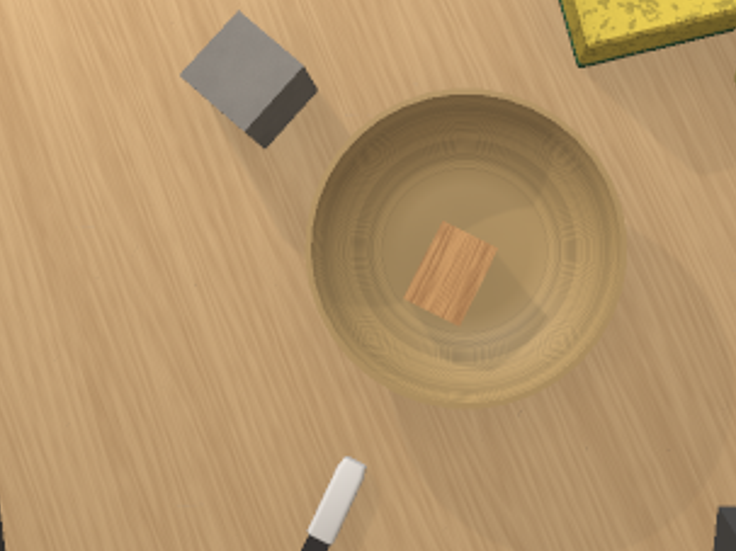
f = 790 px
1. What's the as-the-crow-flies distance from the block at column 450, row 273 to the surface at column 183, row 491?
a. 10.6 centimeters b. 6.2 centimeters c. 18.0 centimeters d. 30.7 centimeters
c
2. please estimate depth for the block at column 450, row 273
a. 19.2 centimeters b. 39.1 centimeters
b
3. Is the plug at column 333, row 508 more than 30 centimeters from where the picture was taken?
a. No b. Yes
b
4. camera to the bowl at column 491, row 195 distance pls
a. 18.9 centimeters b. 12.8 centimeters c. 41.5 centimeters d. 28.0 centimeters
c
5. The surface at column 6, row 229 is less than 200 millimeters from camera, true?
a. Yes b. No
b
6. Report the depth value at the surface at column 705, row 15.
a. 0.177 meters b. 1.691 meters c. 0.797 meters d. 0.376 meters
d
